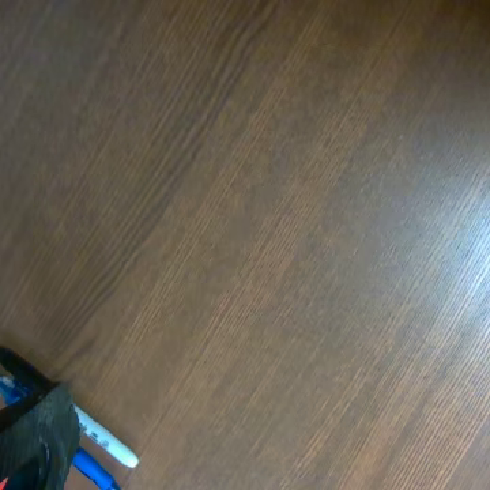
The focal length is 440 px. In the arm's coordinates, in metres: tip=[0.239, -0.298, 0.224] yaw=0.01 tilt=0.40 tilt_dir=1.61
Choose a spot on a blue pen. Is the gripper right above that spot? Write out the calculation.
Blue pen: at (4, 385)
Where the gripper would land: (295, 282)
Offset right in the picture ≈ -0.220 m
Offset up in the picture ≈ -0.081 m
Picture right, in the arm's axes = (cos(yaw), sin(yaw)) = (cos(0.01), sin(0.01)) = (1.000, 0.010)
Picture up, in the arm's axes = (-sin(yaw), cos(yaw)) = (-0.010, 1.000)
Move = offset right × picture right + offset up × picture up = -0.220 × (1.000, 0.010) + (-0.081) × (-0.010, 1.000) = (-0.219, -0.083) m
Target = tip + move = (0.239, -0.298) + (-0.219, -0.083) = (0.020, -0.381) m
Length of the move = √((-0.219)² + (-0.083)²) = 0.234 m
Lined up (within 0.02 m)? 0.234 ≥ 0.02, so no
